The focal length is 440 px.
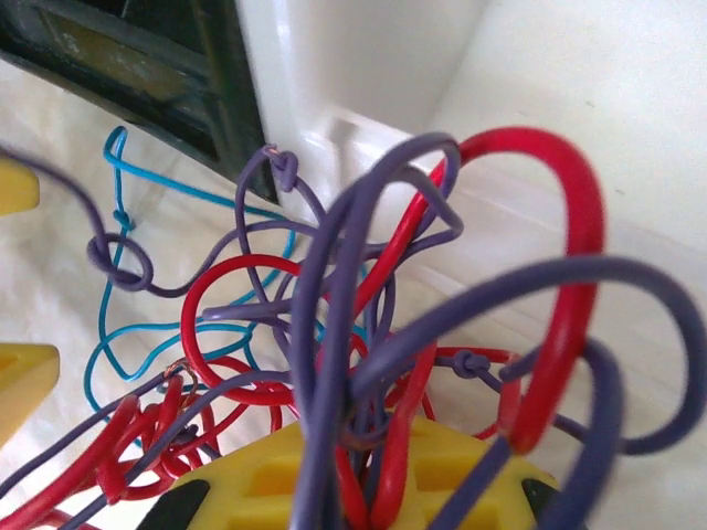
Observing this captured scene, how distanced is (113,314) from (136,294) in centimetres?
1.3

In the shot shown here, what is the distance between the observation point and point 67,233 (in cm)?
16.3

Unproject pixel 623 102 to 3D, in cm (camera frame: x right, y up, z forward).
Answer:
(5.8, 3.6, 9.2)

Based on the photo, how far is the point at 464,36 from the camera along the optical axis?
0.327ft

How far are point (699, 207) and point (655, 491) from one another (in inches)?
2.37

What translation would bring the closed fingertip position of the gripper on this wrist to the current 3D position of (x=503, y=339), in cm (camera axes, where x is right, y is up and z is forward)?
(3.5, 1.9, 1.0)

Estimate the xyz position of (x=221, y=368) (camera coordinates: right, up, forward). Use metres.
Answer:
(-0.038, -0.029, 0.126)

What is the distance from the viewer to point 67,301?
16.1 cm

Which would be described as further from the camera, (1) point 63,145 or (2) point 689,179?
(1) point 63,145

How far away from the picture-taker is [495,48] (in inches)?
4.03

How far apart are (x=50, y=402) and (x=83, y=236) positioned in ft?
0.212

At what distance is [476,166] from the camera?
106 millimetres

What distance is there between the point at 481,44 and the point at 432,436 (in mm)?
89

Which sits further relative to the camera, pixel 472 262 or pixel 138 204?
pixel 138 204

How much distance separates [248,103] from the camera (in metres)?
0.072

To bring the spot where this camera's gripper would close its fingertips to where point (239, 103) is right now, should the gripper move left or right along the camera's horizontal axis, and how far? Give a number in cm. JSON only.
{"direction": "left", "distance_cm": 2.0}

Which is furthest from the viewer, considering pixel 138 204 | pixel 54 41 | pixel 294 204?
pixel 138 204

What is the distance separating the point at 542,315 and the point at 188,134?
0.091 meters

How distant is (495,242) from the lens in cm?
10.4

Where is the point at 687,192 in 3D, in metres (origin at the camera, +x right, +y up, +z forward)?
(0.069, 0.016, 0.088)

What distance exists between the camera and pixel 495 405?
10.3 centimetres

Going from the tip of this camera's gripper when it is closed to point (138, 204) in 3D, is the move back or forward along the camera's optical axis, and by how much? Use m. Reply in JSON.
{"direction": "forward", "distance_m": 0.056}

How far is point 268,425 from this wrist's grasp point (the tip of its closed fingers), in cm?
4.3

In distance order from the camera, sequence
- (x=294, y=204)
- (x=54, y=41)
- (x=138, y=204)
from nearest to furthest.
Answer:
(x=294, y=204)
(x=54, y=41)
(x=138, y=204)

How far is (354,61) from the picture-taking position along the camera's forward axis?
69 mm

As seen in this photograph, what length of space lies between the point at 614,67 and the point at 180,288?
13.1 centimetres

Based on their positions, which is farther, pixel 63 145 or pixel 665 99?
pixel 63 145
